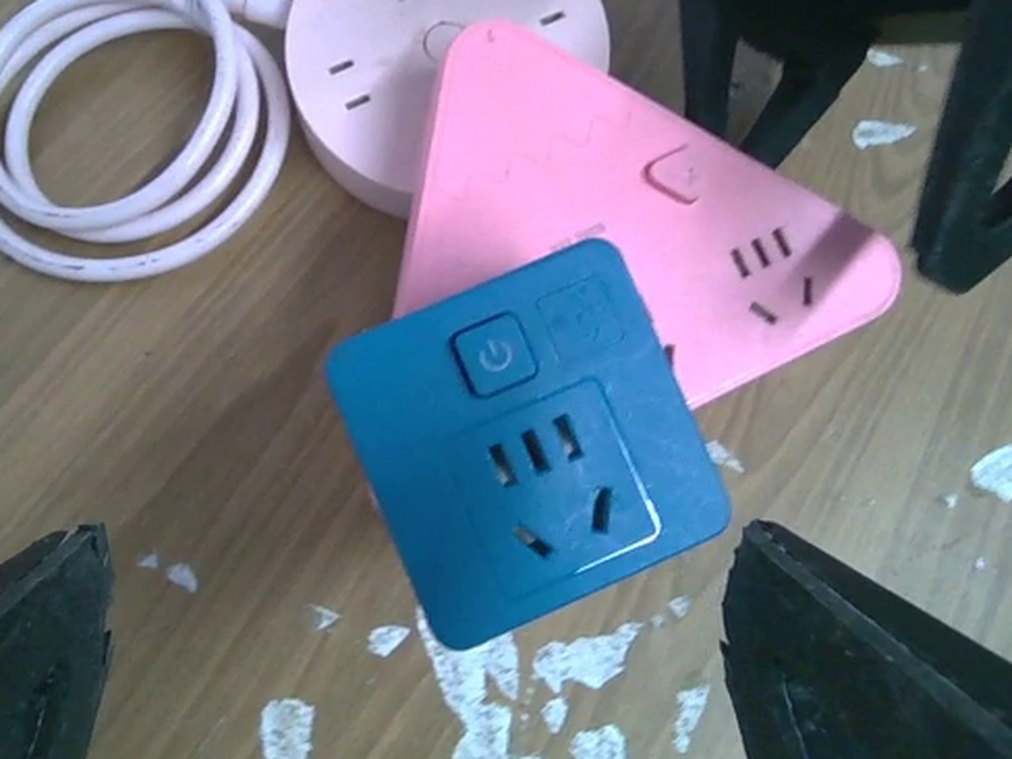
Would a depth camera at this viewpoint give the blue plug a lesser depth reading than the socket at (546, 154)?
yes
If you swept your eyes down from the top edge of the picture, which of the socket or the blue plug would you come to first?
the socket
Would the blue plug need a longer hook than the socket to pull it in to the camera?
no
